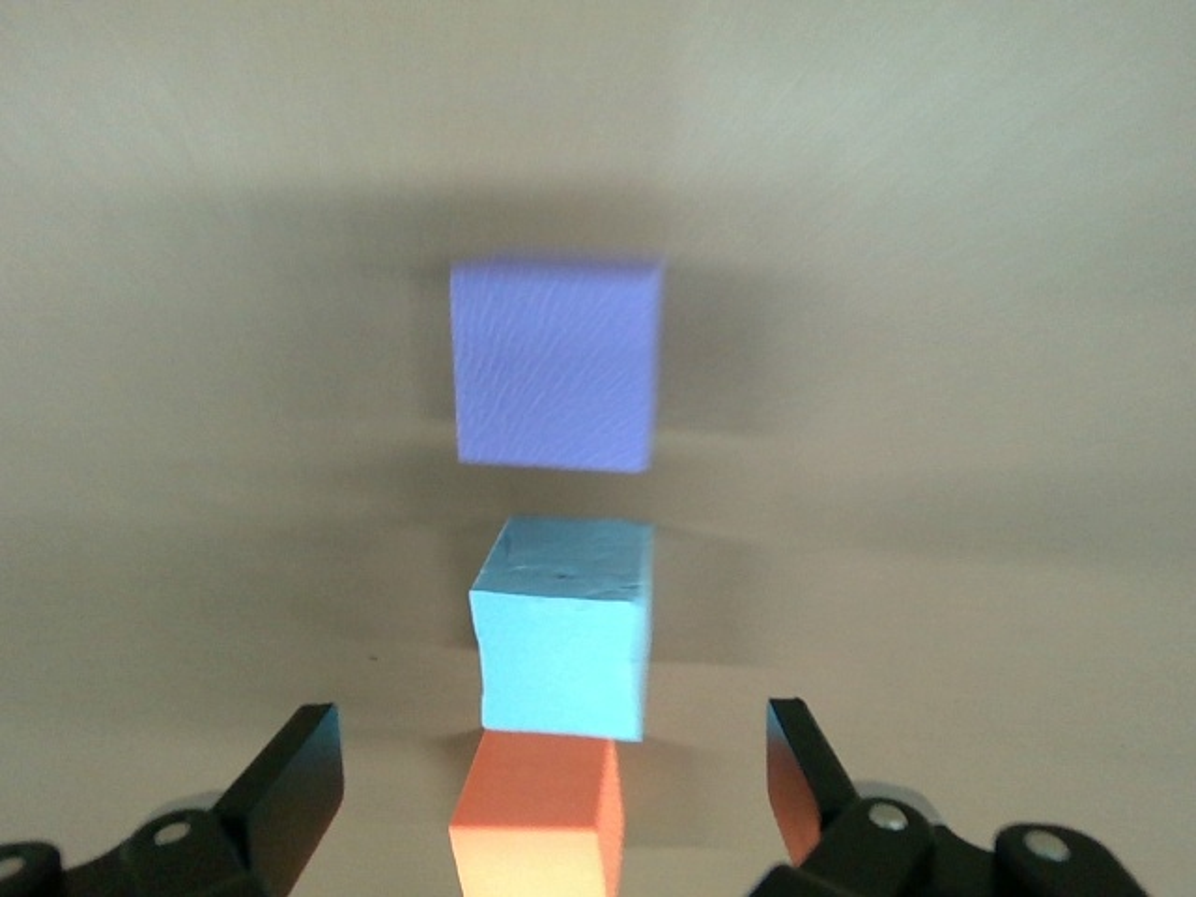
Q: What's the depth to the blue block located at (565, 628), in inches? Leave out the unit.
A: 9.6
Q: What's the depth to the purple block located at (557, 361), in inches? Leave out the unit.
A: 8.4
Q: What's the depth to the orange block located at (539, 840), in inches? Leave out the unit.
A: 11.3
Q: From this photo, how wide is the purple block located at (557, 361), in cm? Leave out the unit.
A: 6.1
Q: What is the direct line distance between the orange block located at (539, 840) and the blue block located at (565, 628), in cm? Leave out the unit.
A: 10.5
